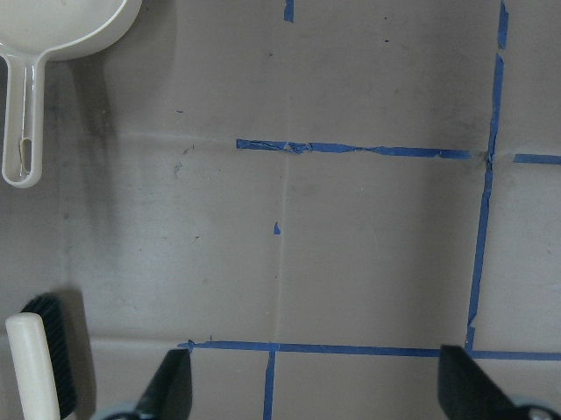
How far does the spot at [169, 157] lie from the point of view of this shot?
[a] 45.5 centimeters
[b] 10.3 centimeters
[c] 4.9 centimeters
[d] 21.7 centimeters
[a] 45.5 centimeters
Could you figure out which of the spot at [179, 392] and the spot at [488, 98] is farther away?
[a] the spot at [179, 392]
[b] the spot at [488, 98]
[b] the spot at [488, 98]
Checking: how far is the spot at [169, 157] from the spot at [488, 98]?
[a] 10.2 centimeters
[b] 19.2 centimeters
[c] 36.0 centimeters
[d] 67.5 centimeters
[c] 36.0 centimeters
